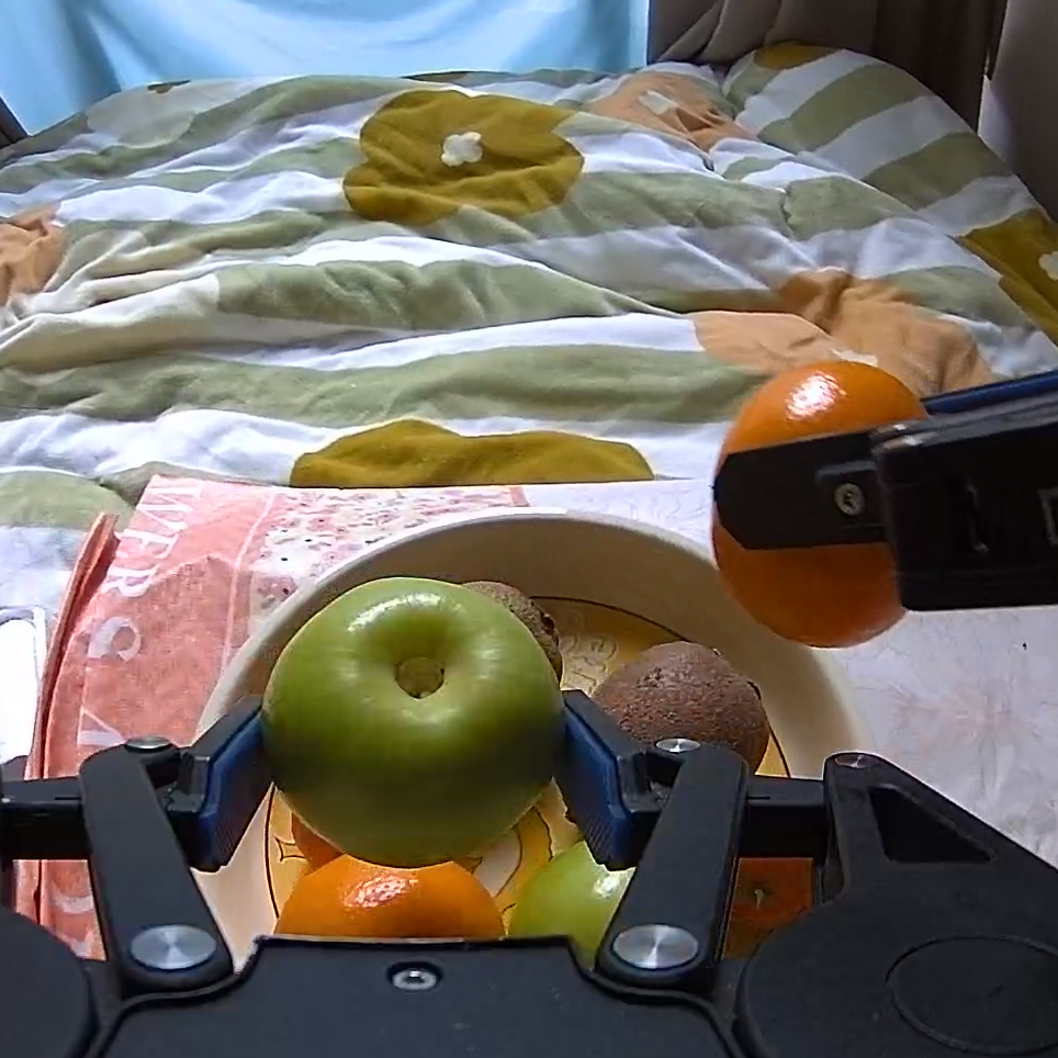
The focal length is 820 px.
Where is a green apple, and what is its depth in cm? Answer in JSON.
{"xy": [412, 708], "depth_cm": 12.6}
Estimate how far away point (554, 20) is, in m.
1.194
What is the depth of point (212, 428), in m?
0.652
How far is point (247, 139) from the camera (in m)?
0.926
